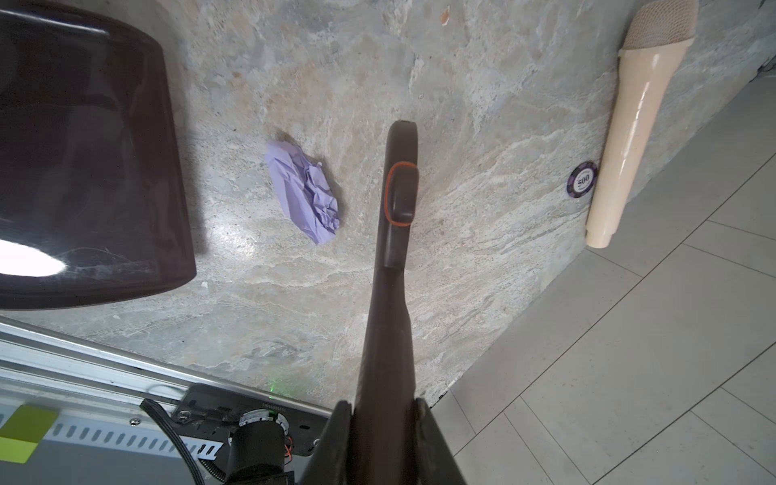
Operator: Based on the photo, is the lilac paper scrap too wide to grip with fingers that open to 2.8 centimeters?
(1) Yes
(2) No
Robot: (1) Yes
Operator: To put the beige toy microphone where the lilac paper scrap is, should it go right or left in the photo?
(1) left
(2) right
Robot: (1) left
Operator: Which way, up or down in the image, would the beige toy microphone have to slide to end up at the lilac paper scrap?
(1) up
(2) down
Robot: (2) down
